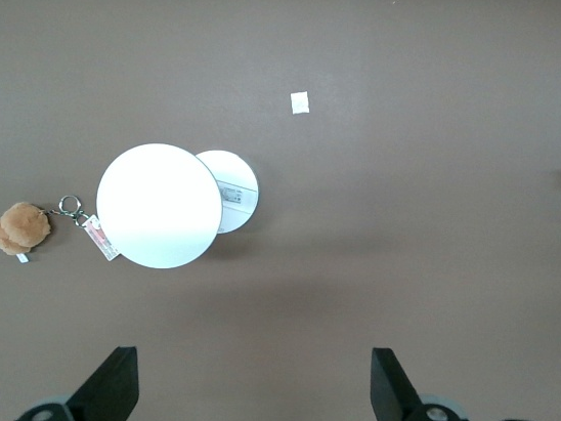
Give me the depth of the point at (115, 17). Reply in plain English.
Answer:
It's 55.6cm away.
Where in the image do you see a round disc, and how far from the camera (in centimeters)?
Answer:
(160, 206), 36.9cm
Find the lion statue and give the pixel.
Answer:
I can't tell, because I don't see any lion statue.
Could you estimate how far the fluffy brown plush is from the camera? Reply in plain English.
Answer:
That's 55.7cm.
